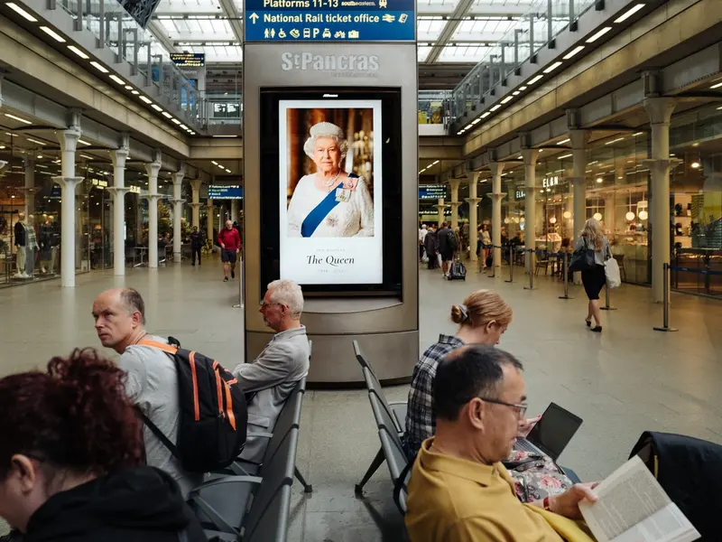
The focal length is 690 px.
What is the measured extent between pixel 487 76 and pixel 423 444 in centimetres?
2349

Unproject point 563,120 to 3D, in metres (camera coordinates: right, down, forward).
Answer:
(6.03, -4.47, 20.48)

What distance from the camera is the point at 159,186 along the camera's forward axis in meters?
44.2

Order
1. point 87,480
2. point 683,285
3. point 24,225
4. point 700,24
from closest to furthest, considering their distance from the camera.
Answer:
1. point 87,480
2. point 700,24
3. point 683,285
4. point 24,225

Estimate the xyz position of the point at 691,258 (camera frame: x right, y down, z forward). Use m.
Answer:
(8.71, -0.32, 18.12)

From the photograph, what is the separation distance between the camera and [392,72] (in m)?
6.94

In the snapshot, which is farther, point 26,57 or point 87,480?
point 26,57

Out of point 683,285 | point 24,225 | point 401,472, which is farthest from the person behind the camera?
point 24,225

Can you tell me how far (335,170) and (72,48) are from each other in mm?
11789

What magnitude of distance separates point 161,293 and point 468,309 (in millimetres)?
15236

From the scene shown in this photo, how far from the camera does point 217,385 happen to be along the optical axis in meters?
2.78

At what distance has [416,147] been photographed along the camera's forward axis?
22.7 feet

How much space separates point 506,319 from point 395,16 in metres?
4.50

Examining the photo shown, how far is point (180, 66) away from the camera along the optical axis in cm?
3644

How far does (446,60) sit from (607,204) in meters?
21.4

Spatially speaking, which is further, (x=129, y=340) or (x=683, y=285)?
(x=683, y=285)

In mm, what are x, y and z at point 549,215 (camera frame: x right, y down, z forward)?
(8384, -2473, 30656)

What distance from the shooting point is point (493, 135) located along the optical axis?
26.0m

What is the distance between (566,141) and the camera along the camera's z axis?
78.4 ft

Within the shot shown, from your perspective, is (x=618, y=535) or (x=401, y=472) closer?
(x=618, y=535)

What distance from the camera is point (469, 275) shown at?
25.4m

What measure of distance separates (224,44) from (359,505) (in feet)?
123

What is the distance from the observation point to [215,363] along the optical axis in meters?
2.85
